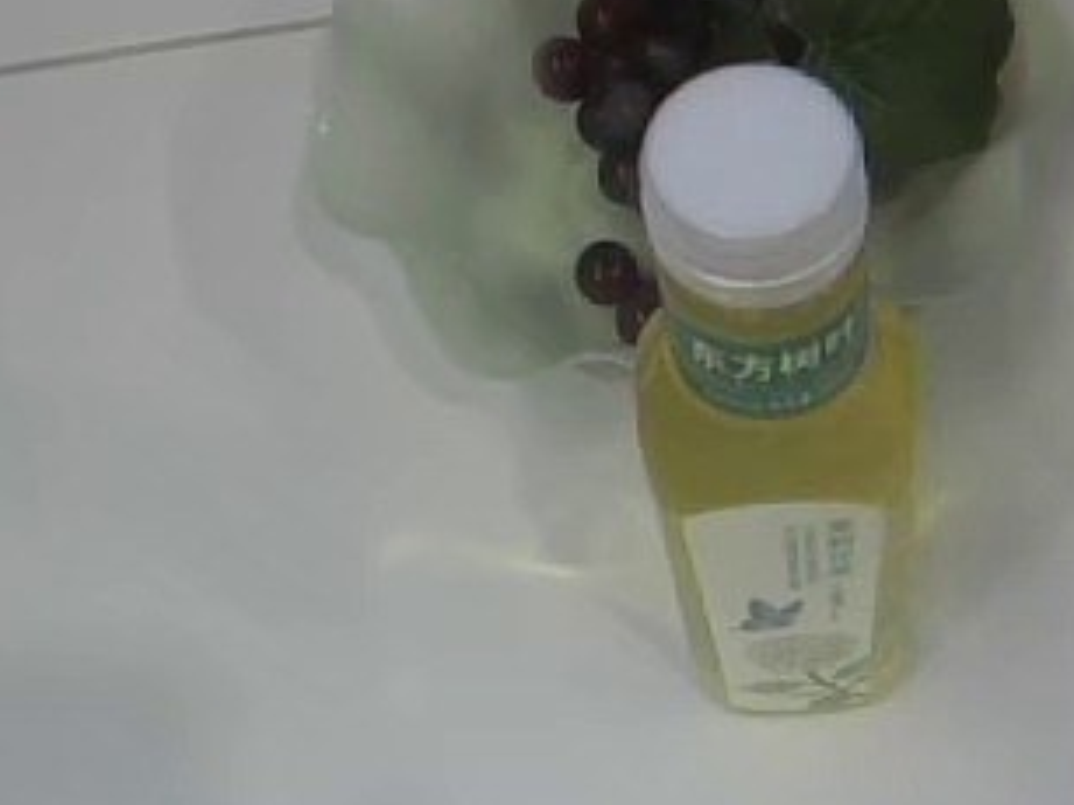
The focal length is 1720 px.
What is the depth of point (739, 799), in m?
0.467
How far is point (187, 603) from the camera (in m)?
0.499
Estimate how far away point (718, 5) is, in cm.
50.6
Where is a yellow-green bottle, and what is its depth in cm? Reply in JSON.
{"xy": [774, 369], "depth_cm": 32.9}
